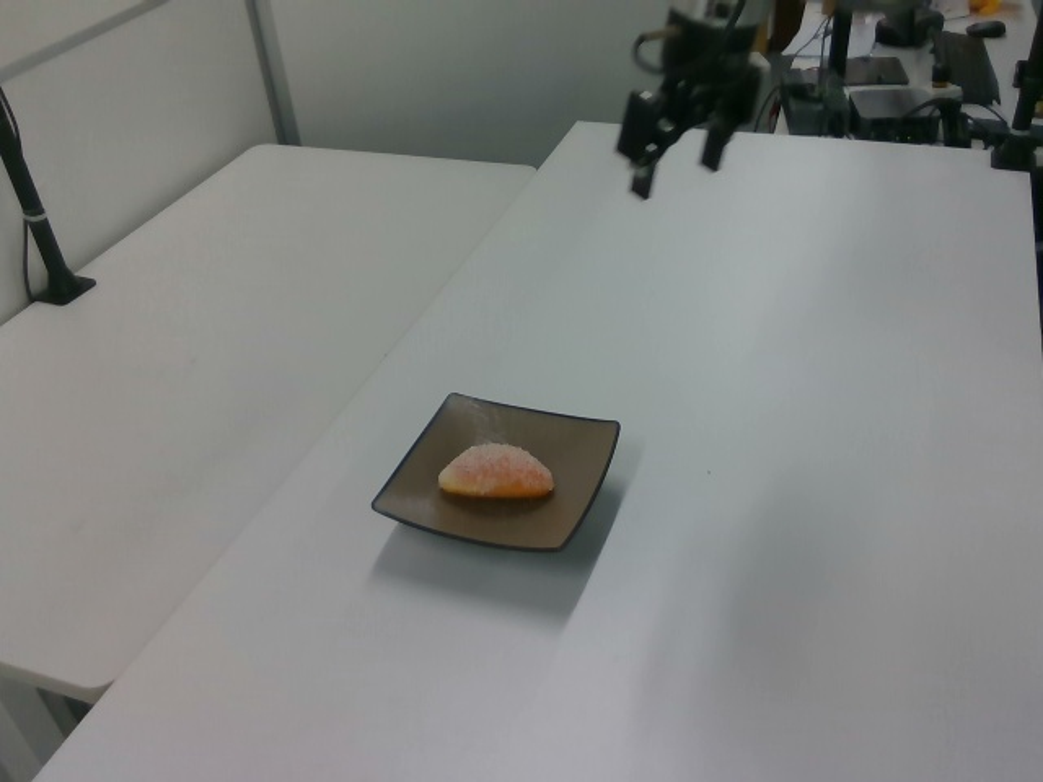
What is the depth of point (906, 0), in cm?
68.7
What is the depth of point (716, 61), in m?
0.813
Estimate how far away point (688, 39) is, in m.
0.809
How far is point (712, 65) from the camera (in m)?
0.816
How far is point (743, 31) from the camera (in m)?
0.813
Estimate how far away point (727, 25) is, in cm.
78.5
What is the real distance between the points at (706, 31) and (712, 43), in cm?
1.2
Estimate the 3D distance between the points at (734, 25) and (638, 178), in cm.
15.9
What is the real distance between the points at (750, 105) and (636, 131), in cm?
13.8
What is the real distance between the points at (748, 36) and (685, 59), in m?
0.053
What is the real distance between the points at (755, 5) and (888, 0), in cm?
12.3
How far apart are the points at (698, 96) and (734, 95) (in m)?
0.075
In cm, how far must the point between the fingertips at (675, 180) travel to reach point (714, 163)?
4.4
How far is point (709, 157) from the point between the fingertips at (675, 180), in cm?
4.4
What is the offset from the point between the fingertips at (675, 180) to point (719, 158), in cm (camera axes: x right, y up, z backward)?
4.2, 2.1, -0.5
